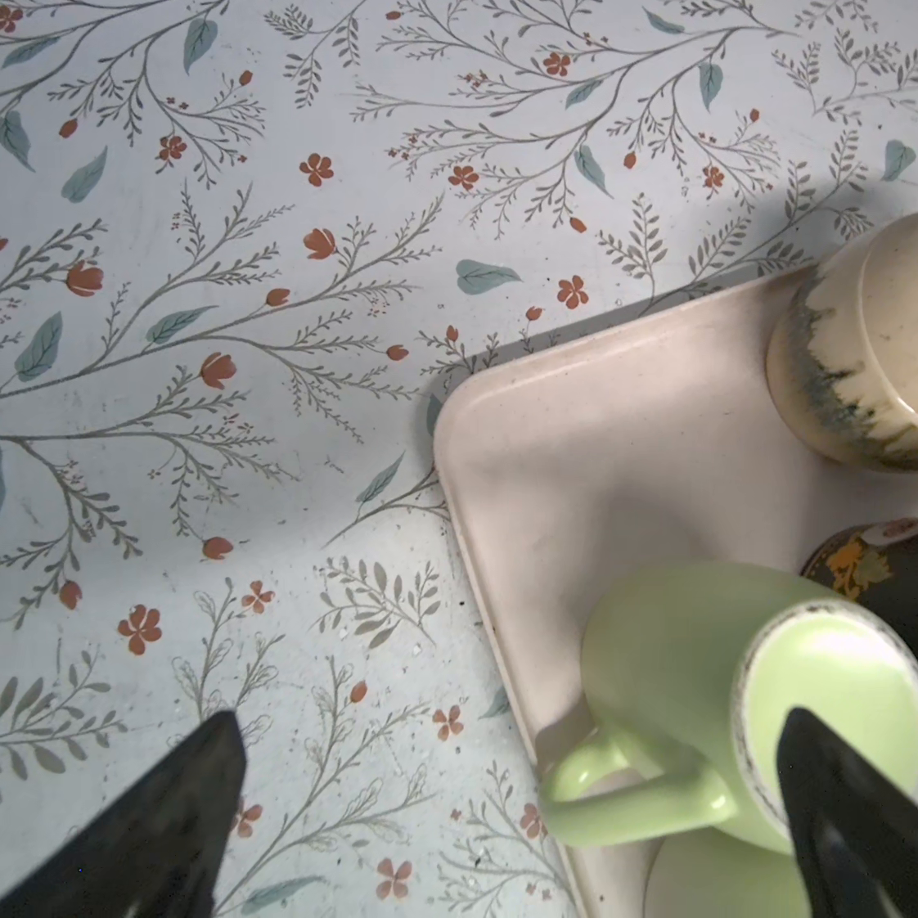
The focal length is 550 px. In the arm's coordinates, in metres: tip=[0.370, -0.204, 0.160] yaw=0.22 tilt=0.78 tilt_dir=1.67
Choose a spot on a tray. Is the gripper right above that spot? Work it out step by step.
Tray: at (573, 464)
Spot straight below the gripper: (470, 660)
Error right in the picture ≈ 0.047 m
Error up in the picture ≈ 0.080 m
Picture right, in the arm's axes = (cos(yaw), sin(yaw)) = (cos(0.22), sin(0.22)) = (0.976, 0.218)
Picture up, in the arm's axes = (-sin(yaw), cos(yaw)) = (-0.218, 0.976)
Move = error right × picture right + error up × picture up = 0.047 × (0.976, 0.218) + 0.080 × (-0.218, 0.976) = (0.028, 0.088) m
New position = tip + move = (0.370, -0.204) + (0.028, 0.088) = (0.398, -0.116) m
Length of the move = √(0.028² + 0.088²) = 0.092 m
Lined up (within 0.02 m)? 0.092 ≥ 0.02, so no
